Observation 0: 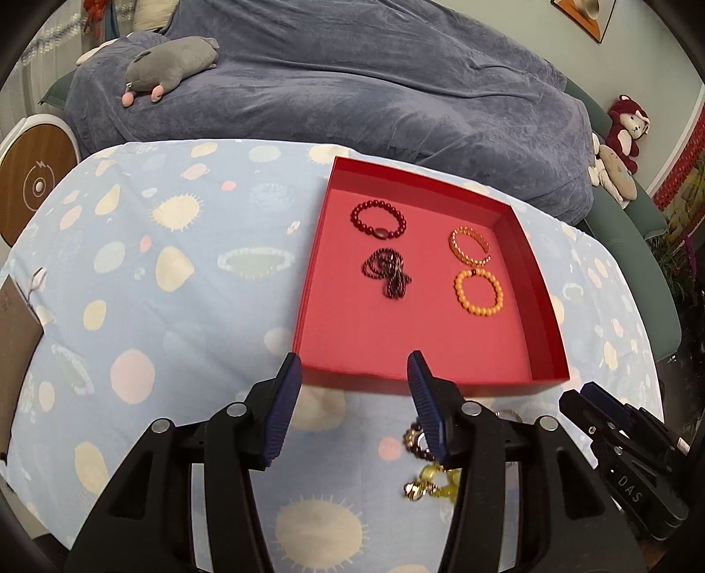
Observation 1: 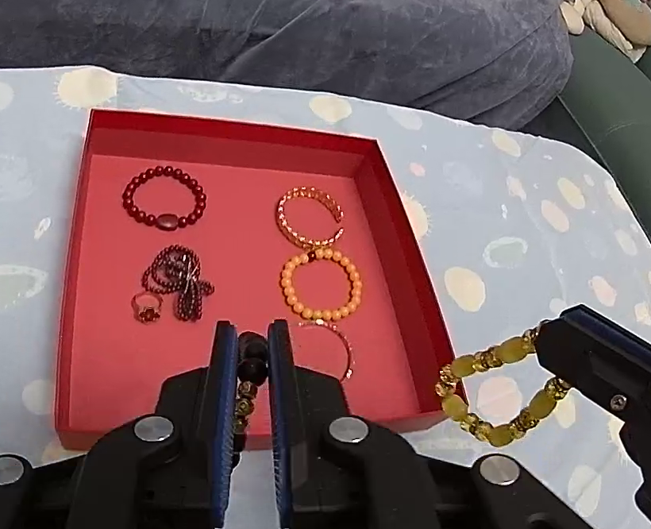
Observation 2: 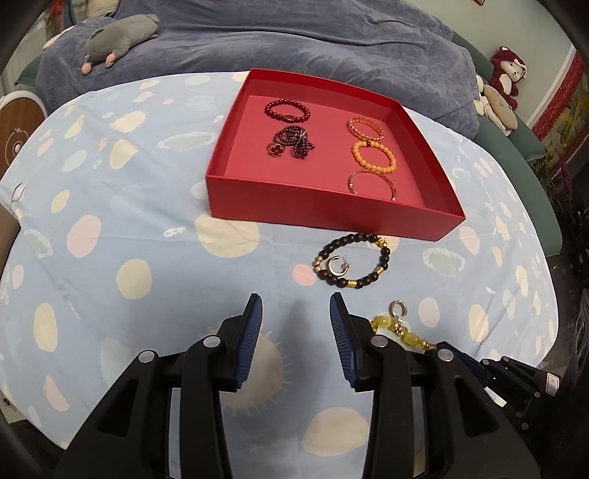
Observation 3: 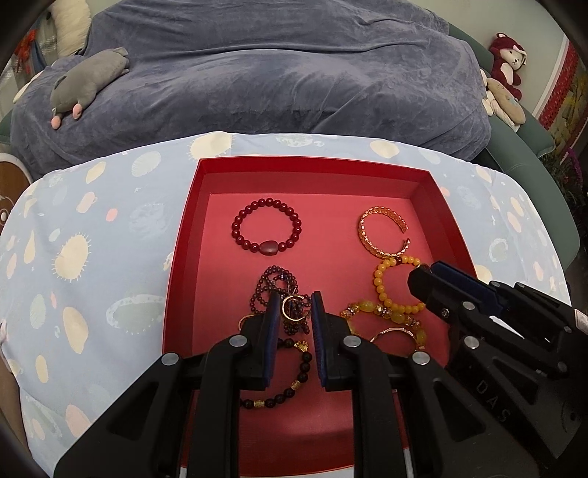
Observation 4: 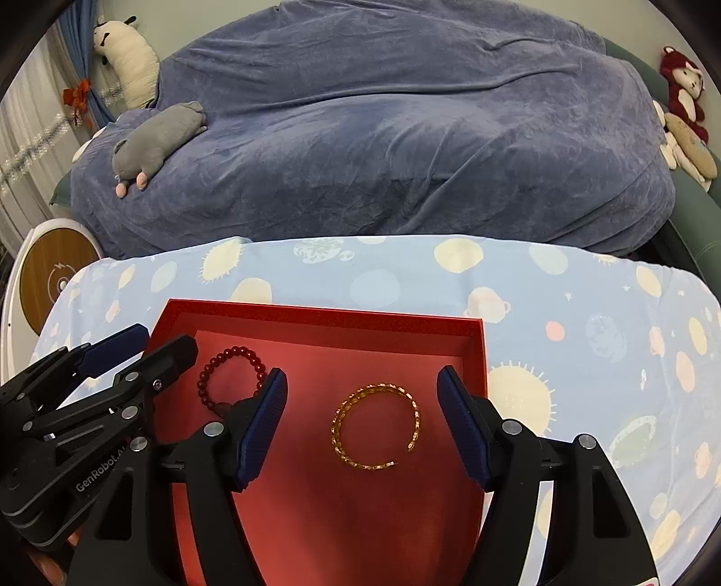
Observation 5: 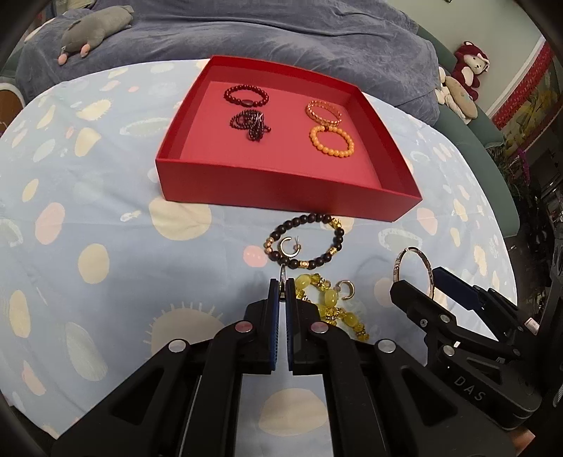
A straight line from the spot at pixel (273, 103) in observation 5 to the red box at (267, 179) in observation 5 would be 19.1 centimeters long.
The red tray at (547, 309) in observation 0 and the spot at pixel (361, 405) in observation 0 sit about 20.9 centimeters from each other.
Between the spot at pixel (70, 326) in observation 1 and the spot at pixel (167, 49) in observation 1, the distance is 68.5 centimeters.
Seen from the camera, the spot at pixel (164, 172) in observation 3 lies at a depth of 23.9 centimeters.
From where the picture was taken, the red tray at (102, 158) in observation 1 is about 35.8 centimeters away.
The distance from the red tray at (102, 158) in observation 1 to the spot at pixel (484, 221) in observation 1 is 37.4 centimeters.
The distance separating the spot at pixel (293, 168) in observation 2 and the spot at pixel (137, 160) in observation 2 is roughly 17.4 centimeters.
